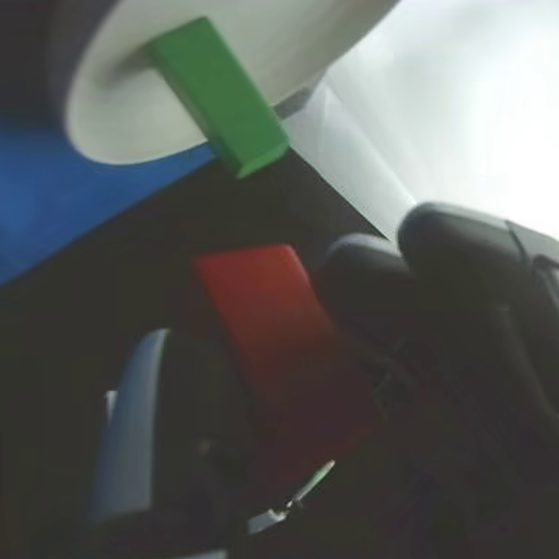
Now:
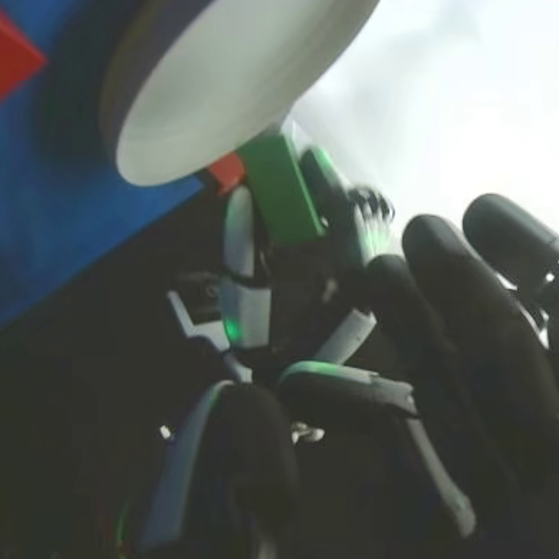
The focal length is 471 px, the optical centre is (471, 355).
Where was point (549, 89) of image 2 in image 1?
out of view
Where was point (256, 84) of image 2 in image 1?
[279, 45]
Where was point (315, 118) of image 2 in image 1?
[351, 85]
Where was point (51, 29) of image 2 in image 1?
out of view
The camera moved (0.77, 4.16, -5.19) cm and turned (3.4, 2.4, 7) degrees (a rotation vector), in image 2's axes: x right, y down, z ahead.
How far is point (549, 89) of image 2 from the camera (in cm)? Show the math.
Match in image 1: out of view, so can't triangulate
Depth ≈ 39.4 cm
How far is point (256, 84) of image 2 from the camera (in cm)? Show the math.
Match in image 1: (279, 45)
Lens distortion: small
Without the rotation = (279, 45) rotated by (-3.4, -2.4, -7) degrees = (228, 104)
Parallax in x = 228 − 256 = -28 px
Pixels from centre = 228 − 471 = -243 px
Depth = (focal length × move right − pixels from centre × move ahead) ÷ parallax = (471 × 0.77 − (-243) × (-5.19)) ÷ (-28) = (362.67 − 1261.17) ÷ (-28) = -898.5 ÷ (-28) = 32.1 cm
